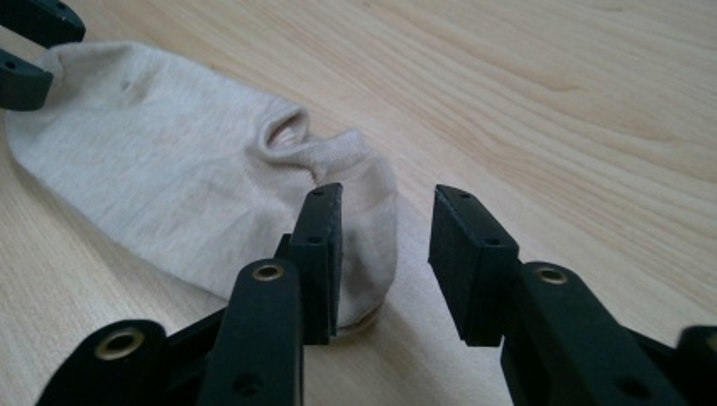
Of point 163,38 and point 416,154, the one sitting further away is point 163,38.
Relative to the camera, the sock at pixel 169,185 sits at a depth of 130 mm.
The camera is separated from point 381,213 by 129 mm.
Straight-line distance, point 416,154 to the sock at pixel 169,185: 101 mm.
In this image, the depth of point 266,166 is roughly 140 mm.
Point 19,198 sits 148 mm from the camera.
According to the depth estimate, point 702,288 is 134 mm from the camera.
